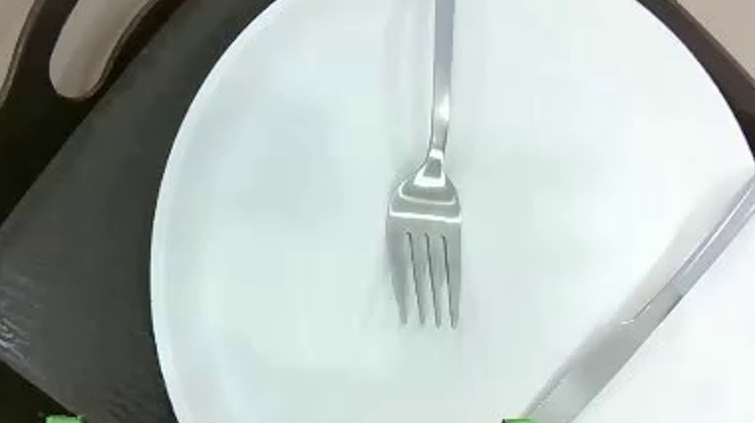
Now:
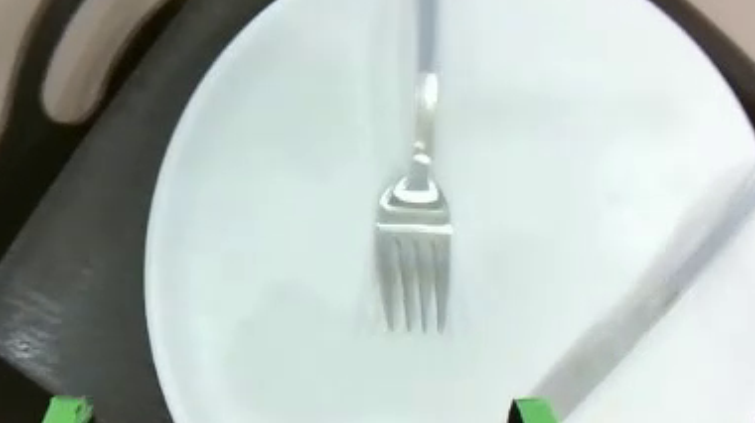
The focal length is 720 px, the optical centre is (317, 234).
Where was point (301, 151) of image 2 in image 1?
[316, 139]
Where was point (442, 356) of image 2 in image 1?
[451, 356]
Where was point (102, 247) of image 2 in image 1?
[101, 232]
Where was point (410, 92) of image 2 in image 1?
[426, 85]
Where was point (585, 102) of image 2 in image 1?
[591, 107]
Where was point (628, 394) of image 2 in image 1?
[633, 398]
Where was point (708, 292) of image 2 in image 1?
[708, 299]
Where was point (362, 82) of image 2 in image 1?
[378, 73]
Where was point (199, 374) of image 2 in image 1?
[206, 367]
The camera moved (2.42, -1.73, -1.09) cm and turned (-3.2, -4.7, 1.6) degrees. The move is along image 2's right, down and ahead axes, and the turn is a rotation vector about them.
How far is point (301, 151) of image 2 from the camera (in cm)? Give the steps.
Match in image 1: (316, 139)
Lens distortion: small
Corrected for the turn = (316, 139) rotated by (3.2, 4.7, -1.6) degrees = (372, 97)
Parallax in x = 372 - 301 = 71 px
Pixels from centre = 372 - 317 = 55 px
Depth = (focal length * move right - pixels from centre * move ahead) / parallax = (720 * 2.42 - 55 * (-1.09)) / 71 = (1742.4 - (-59.95)) / 71 = 1802.35 / 71 = 25.4 cm
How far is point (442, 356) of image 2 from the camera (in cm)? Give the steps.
Match in image 1: (451, 356)
Lens distortion: small
Corrected for the turn = (451, 356) rotated by (3.2, 4.7, -1.6) degrees = (515, 312)
Parallax in x = 515 - 442 = 73 px
Pixels from centre = 515 - 317 = 198 px
Depth = (focal length * move right - pixels from centre * move ahead) / parallax = (720 * 2.42 - 198 * (-1.09)) / 73 = (1742.4 - (-215.82)) / 73 = 1958.22 / 73 = 26.8 cm
